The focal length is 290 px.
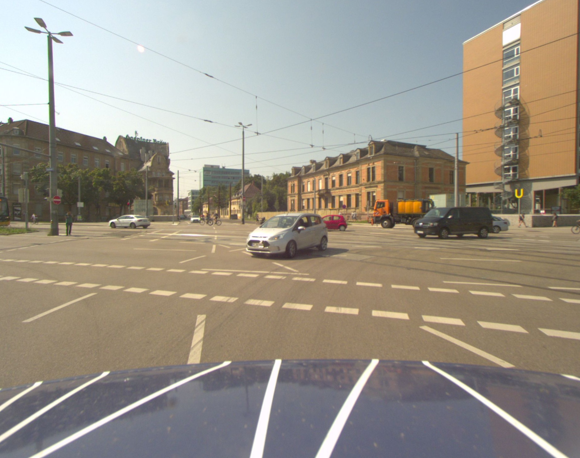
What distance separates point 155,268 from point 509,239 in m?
20.4

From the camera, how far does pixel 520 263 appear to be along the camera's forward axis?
9.85 m

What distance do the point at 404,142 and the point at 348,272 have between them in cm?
4928

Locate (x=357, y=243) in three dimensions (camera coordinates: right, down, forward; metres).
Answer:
(3.62, 0.75, 15.87)

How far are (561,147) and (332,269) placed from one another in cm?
6050

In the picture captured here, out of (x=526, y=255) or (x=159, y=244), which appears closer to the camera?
(x=526, y=255)

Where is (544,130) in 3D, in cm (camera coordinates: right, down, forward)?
(4342, -1694, 5022)

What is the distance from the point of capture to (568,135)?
47.5 metres

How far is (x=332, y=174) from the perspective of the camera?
6004 centimetres

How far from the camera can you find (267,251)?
954cm

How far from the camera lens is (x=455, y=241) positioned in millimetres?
16657

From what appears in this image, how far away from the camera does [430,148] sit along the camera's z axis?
5375 centimetres

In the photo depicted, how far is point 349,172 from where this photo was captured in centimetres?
5524

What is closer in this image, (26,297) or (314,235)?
(26,297)

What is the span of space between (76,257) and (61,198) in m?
11.5

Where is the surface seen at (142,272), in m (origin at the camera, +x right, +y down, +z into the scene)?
(-4.25, 1.24, 8.13)

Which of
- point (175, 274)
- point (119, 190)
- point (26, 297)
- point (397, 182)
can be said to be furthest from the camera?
point (119, 190)

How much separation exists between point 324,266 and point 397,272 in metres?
2.11

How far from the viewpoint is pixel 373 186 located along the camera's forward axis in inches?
1894

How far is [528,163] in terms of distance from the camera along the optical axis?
52.5 meters

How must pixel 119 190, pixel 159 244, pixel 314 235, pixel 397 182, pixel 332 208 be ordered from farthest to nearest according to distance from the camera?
pixel 119 190, pixel 332 208, pixel 397 182, pixel 159 244, pixel 314 235

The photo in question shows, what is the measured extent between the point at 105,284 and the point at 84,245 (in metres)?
9.77

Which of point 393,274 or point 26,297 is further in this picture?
point 393,274
